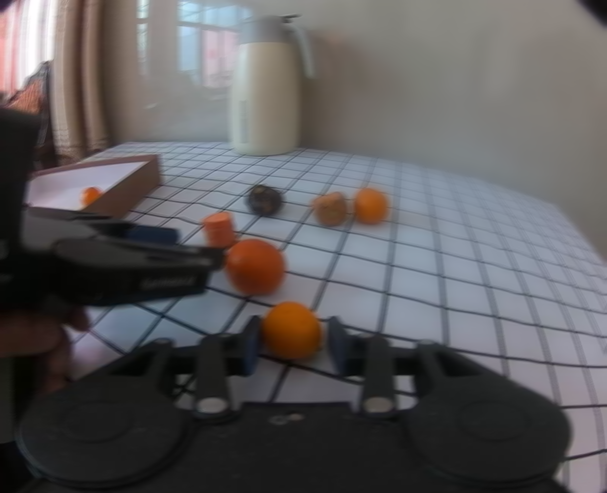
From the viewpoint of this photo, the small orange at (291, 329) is 128 millimetres away.
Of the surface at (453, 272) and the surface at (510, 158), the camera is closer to the surface at (453, 272).
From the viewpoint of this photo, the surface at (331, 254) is 245 millimetres away.
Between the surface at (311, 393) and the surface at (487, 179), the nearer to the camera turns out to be the surface at (311, 393).
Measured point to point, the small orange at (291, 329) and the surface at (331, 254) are 126 millimetres apart.
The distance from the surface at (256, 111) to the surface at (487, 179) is 468 millimetres.
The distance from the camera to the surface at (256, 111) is 440 millimetres.
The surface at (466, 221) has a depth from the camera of 310 millimetres.
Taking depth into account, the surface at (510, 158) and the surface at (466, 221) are 283 millimetres apart.
